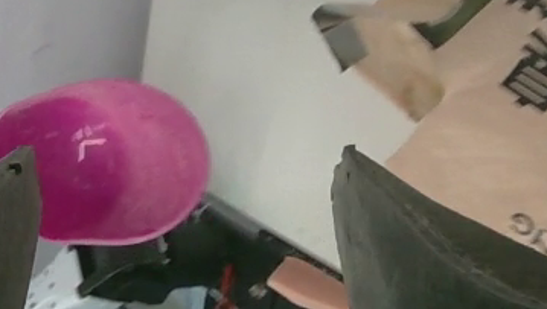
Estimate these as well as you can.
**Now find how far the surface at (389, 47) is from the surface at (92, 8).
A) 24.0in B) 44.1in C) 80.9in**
A) 24.0in

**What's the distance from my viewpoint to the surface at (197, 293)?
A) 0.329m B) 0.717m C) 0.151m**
B) 0.717m

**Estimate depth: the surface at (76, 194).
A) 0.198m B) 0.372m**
A) 0.198m

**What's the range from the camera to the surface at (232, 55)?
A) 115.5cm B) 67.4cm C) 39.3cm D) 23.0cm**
B) 67.4cm

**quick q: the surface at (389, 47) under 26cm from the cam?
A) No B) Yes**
A) No

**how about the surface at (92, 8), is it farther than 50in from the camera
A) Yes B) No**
B) No

